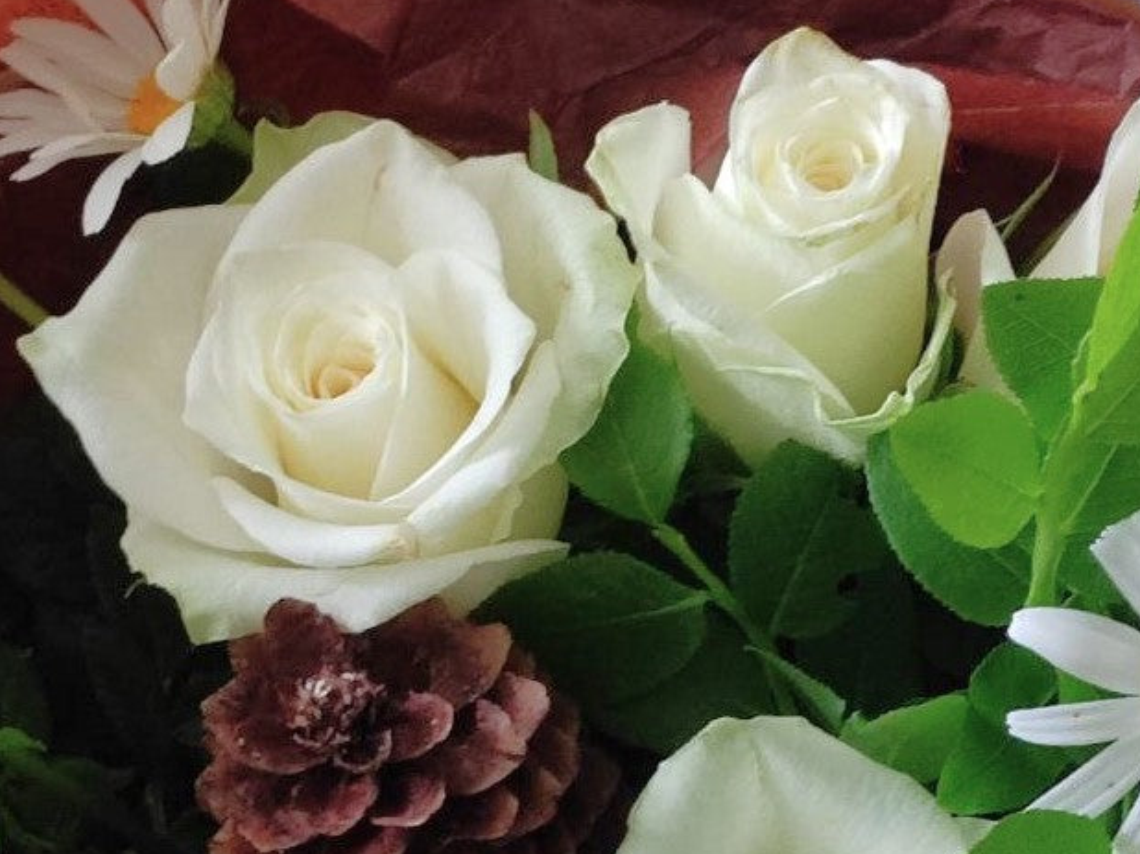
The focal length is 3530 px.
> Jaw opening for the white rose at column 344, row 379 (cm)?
6.0
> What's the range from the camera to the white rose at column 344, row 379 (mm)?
371
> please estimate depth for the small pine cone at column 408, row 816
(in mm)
355
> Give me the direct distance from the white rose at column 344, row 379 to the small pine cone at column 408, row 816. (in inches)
1.9
